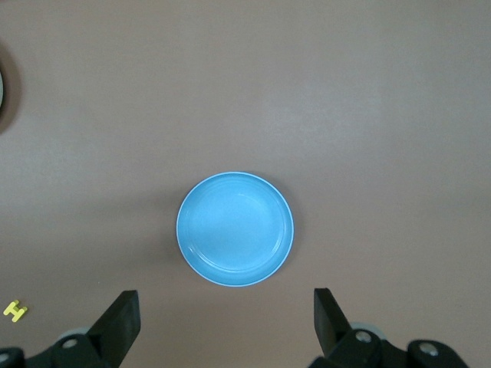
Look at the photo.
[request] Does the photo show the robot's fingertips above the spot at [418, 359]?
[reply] Yes.
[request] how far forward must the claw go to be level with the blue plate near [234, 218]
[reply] 35.1 centimetres along the approach axis.
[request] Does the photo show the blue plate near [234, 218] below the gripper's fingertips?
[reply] No.
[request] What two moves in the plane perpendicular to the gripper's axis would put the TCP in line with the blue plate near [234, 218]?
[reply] Shift 0.8 centimetres to the left and 3.8 centimetres down.
